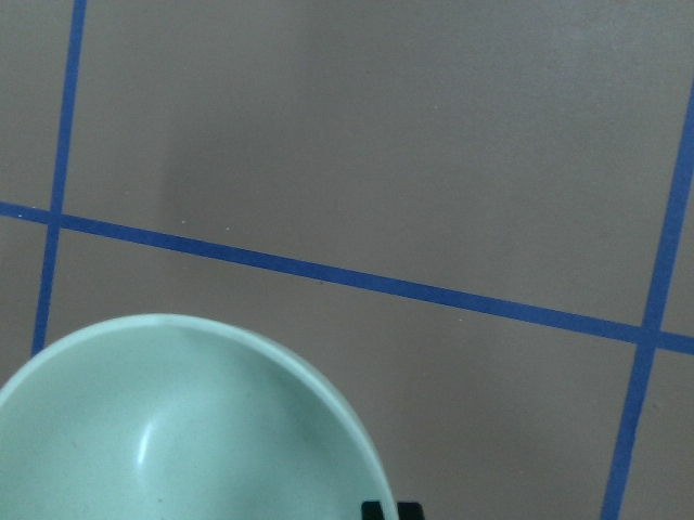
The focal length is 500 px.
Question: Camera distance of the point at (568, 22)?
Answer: 28.8 cm.

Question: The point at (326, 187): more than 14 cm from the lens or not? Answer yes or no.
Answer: Yes.

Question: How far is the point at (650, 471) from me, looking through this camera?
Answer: 28.8 cm.

